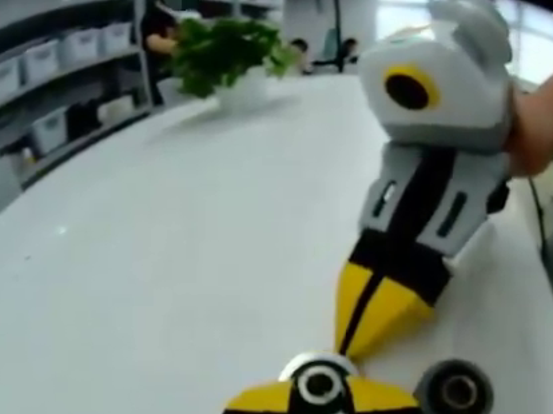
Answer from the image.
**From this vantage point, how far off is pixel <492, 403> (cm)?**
7.9

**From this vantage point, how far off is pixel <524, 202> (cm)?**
24.7

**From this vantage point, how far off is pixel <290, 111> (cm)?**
70.0

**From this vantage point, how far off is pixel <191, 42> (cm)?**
63.9

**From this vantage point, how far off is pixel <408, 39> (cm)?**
10.2

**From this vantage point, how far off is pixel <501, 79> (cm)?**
9.4

